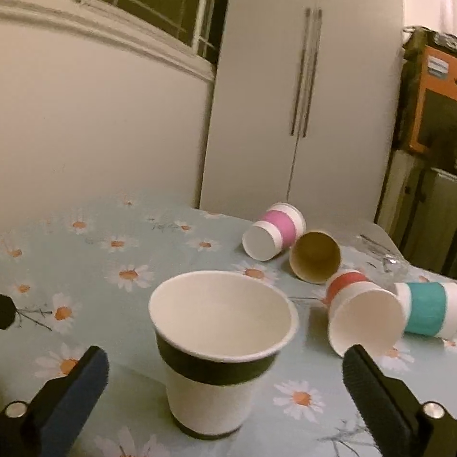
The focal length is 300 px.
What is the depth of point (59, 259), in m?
0.351
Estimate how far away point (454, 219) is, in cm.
86.6
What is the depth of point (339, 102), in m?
1.275
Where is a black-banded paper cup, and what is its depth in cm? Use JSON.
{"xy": [222, 326], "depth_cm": 14.7}
